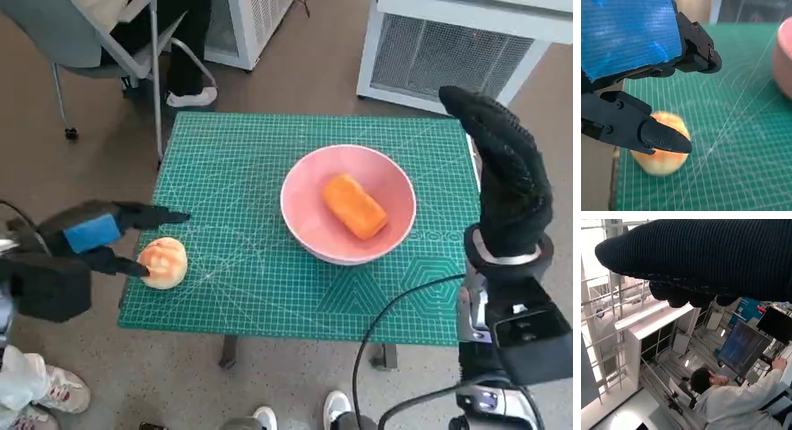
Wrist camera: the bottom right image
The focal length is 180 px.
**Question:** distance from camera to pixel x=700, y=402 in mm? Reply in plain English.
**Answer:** About 1156 millimetres.

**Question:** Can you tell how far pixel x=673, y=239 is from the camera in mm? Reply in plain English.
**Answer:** Roughly 67 millimetres from the viewpoint.

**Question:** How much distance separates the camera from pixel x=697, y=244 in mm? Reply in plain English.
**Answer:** Its depth is about 64 millimetres.

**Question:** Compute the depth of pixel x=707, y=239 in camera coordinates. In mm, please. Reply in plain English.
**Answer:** 63 millimetres, roughly.

